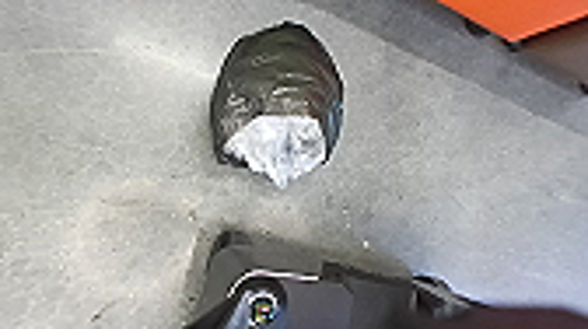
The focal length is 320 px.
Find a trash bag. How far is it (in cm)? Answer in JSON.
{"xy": [278, 106], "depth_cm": 56.5}
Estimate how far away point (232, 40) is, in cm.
80.5
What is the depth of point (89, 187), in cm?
70.1
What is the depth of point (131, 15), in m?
0.73
